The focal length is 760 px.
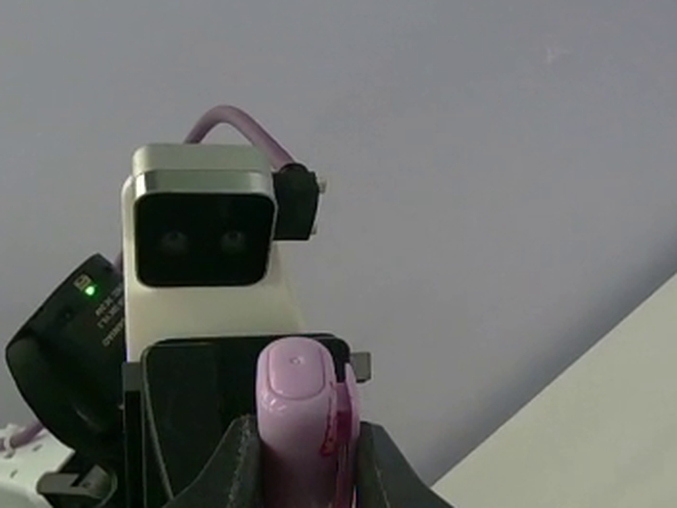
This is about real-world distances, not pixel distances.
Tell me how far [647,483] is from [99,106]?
0.60 m

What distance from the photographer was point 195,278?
0.24 metres

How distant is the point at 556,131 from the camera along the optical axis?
0.83 meters

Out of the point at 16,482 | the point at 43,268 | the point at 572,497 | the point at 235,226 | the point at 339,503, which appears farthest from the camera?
the point at 43,268

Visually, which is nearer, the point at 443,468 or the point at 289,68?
the point at 289,68

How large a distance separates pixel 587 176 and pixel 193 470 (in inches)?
28.93

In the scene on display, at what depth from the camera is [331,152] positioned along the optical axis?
788 millimetres

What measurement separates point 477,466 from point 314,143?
1.255ft

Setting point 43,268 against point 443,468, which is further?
point 443,468

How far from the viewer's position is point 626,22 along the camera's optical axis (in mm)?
833

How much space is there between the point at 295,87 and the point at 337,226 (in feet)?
0.47

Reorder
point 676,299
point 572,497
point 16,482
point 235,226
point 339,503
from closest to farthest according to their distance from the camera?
1. point 339,503
2. point 235,226
3. point 16,482
4. point 572,497
5. point 676,299

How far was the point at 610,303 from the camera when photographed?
2.880 feet

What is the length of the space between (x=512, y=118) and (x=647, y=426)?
1.135 ft

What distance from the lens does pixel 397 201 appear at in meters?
0.81

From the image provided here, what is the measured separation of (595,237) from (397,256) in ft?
0.76

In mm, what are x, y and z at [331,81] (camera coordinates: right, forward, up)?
(-7, 778, 170)

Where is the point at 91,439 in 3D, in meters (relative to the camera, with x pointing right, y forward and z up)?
(-0.105, 0.311, -0.079)

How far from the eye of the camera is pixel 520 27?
2.660 feet

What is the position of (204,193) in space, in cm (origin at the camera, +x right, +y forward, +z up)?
(-3.8, 21.6, 1.7)

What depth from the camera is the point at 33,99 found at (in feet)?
2.38

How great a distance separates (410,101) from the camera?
0.80 meters

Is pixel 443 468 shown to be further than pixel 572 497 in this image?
Yes
